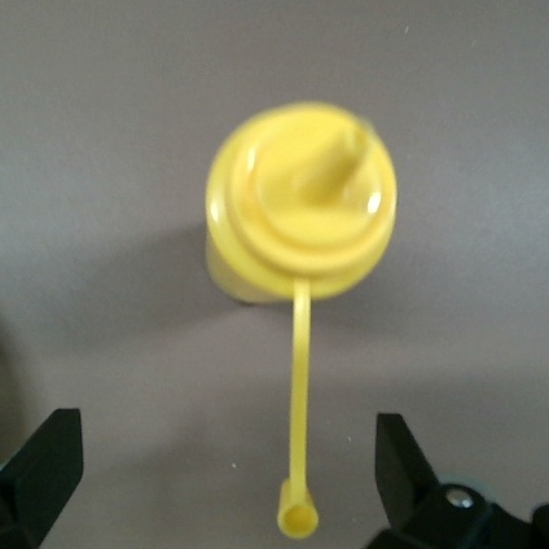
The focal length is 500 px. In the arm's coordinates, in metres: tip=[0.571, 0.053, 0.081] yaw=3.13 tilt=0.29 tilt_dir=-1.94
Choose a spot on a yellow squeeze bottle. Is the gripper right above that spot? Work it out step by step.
Yellow squeeze bottle: at (302, 180)
Spot straight below the gripper: (225, 388)
Offset right in the picture ≈ 0.013 m
Offset up in the picture ≈ 0.065 m
Picture right, in the arm's axes = (cos(yaw), sin(yaw)) = (cos(3.13), sin(3.13)) = (-1.000, 0.012)
Picture up, in the arm's axes = (-sin(yaw), cos(yaw)) = (-0.012, -1.000)
Move = offset right · picture right + offset up · picture up = 0.013 · (-1.000, 0.012) + 0.065 · (-0.012, -1.000) = (-0.014, -0.065) m
Target = tip + move = (0.571, 0.053) + (-0.014, -0.065) = (0.557, -0.012) m
Distance to move = √((-0.014)² + (-0.065)²) = 0.066 m
Lined up (within 0.02 m)? 0.066 ≥ 0.02, so no
